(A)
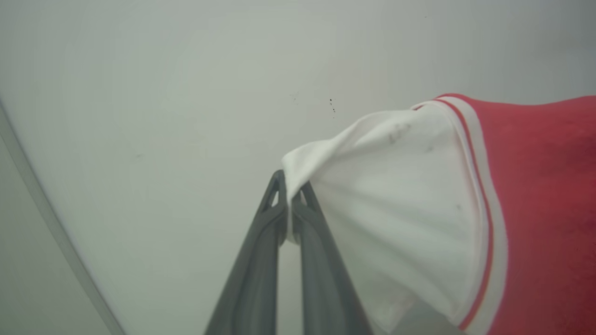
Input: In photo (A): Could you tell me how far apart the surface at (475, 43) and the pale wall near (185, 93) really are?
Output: about 752 millimetres
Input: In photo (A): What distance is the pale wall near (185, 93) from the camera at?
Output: about 560 millimetres
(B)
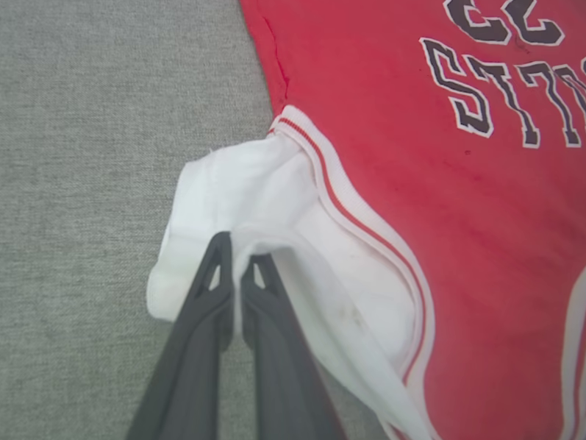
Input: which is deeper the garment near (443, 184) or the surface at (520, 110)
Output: the surface at (520, 110)
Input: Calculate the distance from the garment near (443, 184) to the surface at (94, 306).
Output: about 163 millimetres
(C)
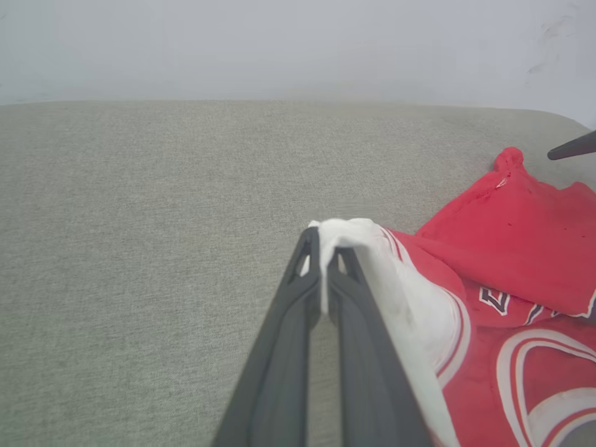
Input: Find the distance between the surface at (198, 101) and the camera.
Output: about 416 millimetres
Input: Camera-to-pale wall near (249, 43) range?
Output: about 535 millimetres
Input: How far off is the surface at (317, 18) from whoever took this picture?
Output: about 518 millimetres
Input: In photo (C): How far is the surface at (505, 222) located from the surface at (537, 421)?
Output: about 177 millimetres
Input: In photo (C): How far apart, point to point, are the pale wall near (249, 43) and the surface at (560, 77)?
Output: about 795 millimetres
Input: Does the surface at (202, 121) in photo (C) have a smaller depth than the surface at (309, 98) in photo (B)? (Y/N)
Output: N
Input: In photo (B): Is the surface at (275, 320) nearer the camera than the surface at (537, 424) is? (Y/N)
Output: Y
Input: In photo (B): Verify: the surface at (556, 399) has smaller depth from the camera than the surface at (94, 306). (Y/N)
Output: N
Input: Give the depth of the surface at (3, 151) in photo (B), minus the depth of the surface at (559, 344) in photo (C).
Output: -73 millimetres
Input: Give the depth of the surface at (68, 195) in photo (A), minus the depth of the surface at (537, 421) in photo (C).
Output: 391 millimetres
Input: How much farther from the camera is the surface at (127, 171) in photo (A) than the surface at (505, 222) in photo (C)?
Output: 292 millimetres
